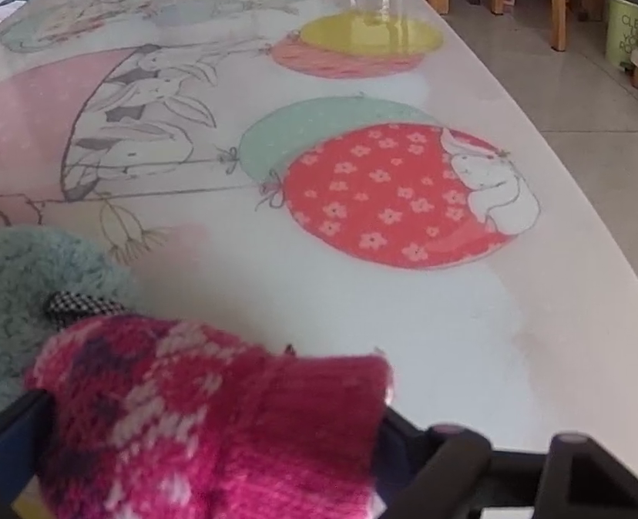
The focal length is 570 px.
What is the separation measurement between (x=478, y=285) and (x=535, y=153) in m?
0.124

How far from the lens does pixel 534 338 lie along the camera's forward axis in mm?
206

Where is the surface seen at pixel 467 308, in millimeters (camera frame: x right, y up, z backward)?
(58, -19, -219)

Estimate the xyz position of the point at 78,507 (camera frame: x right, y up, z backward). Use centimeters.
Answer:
(-4.6, -5.0, -9.9)

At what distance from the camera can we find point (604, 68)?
149.0 cm

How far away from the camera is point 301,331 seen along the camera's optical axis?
0.697ft

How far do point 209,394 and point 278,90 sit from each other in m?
0.308

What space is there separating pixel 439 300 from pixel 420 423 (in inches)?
2.31

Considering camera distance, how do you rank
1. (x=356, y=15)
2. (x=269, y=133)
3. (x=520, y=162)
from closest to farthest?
(x=520, y=162) → (x=269, y=133) → (x=356, y=15)

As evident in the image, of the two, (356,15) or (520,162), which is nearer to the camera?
(520,162)

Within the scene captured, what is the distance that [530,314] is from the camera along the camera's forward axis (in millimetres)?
216

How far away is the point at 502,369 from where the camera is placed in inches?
7.72

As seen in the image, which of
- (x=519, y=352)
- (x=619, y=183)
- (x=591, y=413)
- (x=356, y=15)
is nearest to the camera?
(x=591, y=413)

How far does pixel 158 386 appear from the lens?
0.110 m

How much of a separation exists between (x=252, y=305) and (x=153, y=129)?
174mm

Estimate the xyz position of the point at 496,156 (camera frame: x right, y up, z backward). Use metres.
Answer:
(0.101, 0.057, -0.309)

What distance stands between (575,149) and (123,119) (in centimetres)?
106.1

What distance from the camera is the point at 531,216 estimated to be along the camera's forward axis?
265 mm

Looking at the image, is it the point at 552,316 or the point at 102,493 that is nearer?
the point at 102,493

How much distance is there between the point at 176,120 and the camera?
1.159 feet

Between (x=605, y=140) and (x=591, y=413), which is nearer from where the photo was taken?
(x=591, y=413)

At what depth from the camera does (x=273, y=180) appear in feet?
0.961
